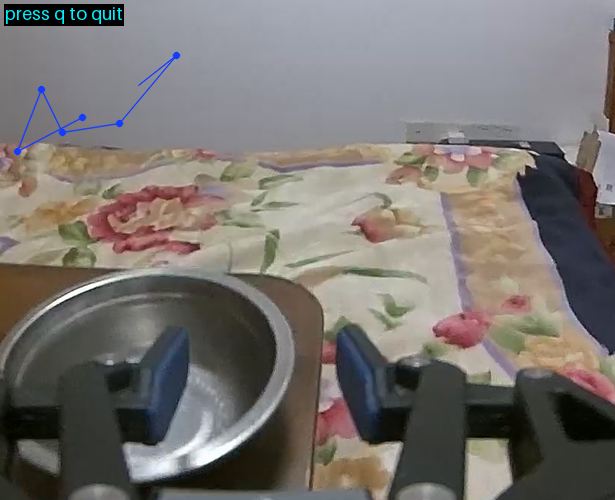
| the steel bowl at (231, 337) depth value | 0.8 ft |
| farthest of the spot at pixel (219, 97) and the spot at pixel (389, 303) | the spot at pixel (219, 97) |
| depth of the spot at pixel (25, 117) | 6.8 ft |
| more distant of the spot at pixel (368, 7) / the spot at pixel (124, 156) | the spot at pixel (368, 7) |
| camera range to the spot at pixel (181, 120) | 6.6 ft |
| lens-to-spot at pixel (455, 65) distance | 6.0 ft |
